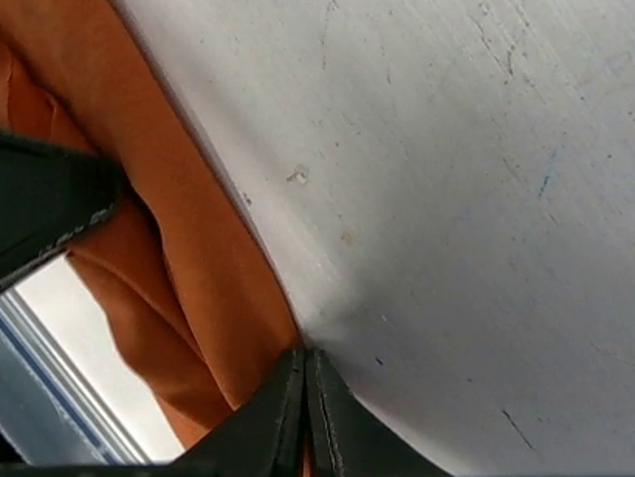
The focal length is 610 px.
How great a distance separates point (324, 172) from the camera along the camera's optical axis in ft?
0.368

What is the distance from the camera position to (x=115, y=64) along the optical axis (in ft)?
0.427

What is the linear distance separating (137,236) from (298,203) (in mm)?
47

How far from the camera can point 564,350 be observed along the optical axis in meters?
0.097

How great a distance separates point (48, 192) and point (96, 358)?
0.193 m

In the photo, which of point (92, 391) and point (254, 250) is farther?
point (92, 391)

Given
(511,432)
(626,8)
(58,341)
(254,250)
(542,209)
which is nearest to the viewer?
(626,8)

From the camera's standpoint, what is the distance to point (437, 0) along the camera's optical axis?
3.13 inches

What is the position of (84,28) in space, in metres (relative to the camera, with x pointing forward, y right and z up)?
(0.129, -0.050, 0.045)

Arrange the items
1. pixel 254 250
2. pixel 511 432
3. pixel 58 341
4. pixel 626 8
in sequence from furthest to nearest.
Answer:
pixel 58 341
pixel 254 250
pixel 511 432
pixel 626 8

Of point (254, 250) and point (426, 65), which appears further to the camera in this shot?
point (254, 250)

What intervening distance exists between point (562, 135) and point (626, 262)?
2.0 cm

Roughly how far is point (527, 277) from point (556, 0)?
0.041 m

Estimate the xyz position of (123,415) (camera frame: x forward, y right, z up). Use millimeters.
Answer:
(327, -105, -96)

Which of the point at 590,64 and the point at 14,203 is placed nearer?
the point at 590,64

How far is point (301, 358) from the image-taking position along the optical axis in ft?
0.428

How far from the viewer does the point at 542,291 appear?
3.67 inches

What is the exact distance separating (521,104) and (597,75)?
0.034ft

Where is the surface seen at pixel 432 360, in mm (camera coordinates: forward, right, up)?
(120, 23, -24)

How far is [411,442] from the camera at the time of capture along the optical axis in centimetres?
14.2

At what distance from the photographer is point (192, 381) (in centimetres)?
17.0

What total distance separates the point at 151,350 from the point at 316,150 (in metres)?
0.089

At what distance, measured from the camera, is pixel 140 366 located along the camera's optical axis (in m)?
0.176
